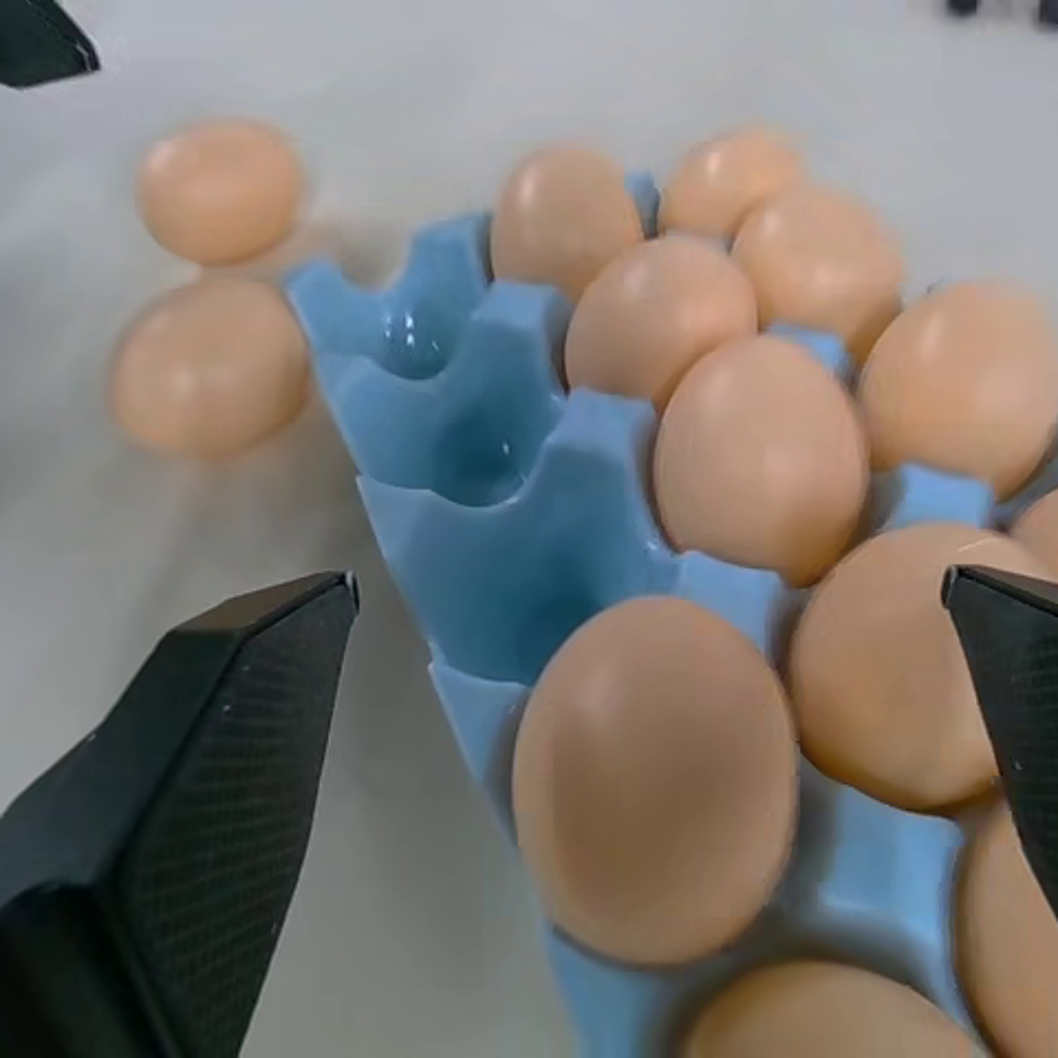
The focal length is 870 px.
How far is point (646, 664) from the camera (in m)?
0.125
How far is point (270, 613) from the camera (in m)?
0.080
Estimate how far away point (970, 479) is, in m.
0.173
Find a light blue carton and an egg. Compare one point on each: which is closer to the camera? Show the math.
Light blue carton: pixel (514, 538), depth: about 17.2 cm
Egg: pixel (655, 781), depth: about 11.9 cm
Comparison: 11.9 < 17.2
Closer: egg
